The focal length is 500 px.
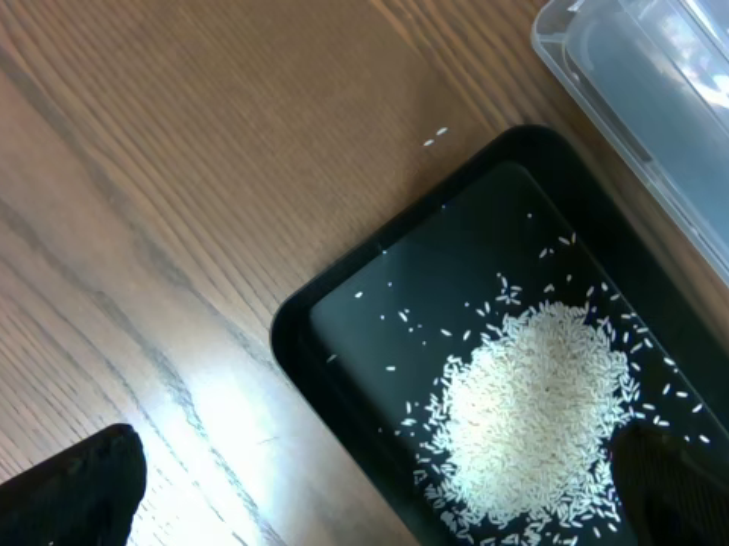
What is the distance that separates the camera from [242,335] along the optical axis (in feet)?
0.935

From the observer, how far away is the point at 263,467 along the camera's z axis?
0.932 ft

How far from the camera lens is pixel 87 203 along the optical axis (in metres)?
0.286

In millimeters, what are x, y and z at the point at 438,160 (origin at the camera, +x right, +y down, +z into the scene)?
(43, -66, 289)

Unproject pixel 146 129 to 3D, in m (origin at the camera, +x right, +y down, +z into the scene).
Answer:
(-0.126, -0.083, 0.287)

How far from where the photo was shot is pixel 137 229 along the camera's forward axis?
11.25 inches

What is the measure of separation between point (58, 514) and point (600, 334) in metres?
0.282

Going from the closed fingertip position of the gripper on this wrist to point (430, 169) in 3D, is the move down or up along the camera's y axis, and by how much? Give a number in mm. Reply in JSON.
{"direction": "up", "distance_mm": 95}

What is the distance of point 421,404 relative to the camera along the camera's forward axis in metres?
0.283

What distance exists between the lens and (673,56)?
11.27 inches

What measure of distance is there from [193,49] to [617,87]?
0.251 metres

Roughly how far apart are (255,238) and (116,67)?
5.09 inches

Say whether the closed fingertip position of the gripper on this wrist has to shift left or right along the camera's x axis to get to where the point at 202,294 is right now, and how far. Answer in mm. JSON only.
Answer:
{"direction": "left", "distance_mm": 94}

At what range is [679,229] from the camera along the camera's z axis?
0.290m

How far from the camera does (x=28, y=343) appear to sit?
0.284 meters

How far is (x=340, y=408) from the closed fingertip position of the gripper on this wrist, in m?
0.193

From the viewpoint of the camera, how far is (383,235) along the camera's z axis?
28.2cm

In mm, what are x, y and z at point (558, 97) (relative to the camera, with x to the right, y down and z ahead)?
(116, -105, 291)

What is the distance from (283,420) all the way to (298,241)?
10.4 cm

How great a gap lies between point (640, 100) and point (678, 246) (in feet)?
0.295

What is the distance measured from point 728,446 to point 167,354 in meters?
0.336

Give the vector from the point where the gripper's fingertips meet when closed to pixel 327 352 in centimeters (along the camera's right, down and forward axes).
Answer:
(-2.2, 1.2, 18.8)
